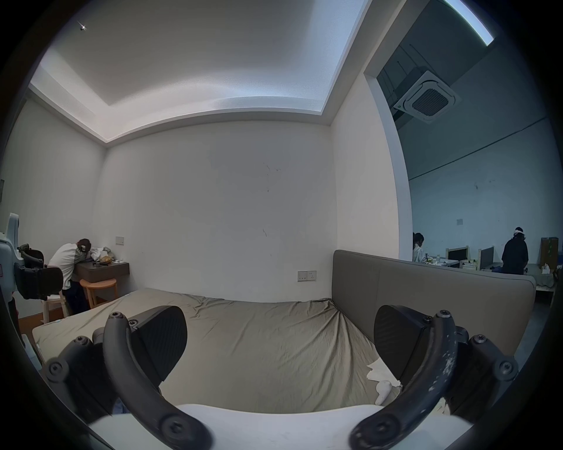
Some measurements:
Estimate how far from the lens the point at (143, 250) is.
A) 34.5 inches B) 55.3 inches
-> B)
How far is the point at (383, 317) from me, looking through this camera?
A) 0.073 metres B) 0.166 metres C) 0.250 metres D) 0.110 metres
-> A)
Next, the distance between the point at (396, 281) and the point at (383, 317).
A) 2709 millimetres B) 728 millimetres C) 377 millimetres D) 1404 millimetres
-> B)
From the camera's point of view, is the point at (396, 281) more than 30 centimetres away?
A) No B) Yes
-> B)
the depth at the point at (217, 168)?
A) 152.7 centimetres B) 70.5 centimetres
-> A)
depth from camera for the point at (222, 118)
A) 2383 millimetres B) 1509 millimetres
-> B)
